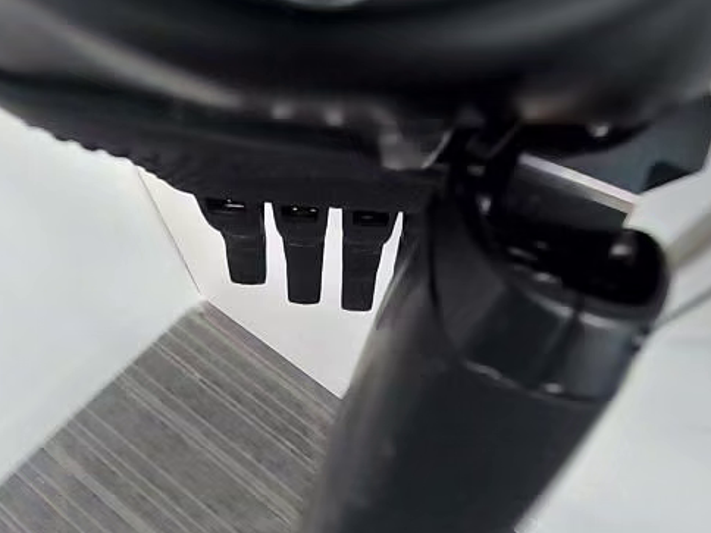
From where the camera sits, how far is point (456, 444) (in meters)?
0.063

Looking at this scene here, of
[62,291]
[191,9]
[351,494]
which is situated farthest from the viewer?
[62,291]

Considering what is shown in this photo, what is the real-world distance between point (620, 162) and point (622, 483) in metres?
0.368

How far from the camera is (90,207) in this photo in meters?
0.463

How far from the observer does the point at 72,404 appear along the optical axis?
610 mm

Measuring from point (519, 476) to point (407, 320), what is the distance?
30 millimetres

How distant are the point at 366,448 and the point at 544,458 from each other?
27mm

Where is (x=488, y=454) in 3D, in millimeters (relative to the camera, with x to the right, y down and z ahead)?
(19, 28, 63)

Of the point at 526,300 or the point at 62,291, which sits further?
the point at 62,291

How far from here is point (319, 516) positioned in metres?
0.079

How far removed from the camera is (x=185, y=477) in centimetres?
57.9

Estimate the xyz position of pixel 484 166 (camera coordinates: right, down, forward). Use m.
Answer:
(0.016, -0.013, 0.058)

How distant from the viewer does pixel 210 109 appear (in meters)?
0.055

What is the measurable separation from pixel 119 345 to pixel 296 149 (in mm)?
655

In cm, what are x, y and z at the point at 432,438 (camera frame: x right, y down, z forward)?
(1.1, 2.6, 6.4)

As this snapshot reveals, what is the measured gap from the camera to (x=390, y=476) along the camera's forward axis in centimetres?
6.9

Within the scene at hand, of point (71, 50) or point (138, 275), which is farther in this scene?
point (138, 275)

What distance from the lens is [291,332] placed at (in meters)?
0.573

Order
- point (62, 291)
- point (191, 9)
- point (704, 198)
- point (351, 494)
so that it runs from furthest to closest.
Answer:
point (62, 291)
point (704, 198)
point (351, 494)
point (191, 9)

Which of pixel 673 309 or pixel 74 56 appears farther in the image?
pixel 673 309

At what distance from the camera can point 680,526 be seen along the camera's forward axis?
0.314 meters

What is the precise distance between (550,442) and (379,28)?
0.056 metres
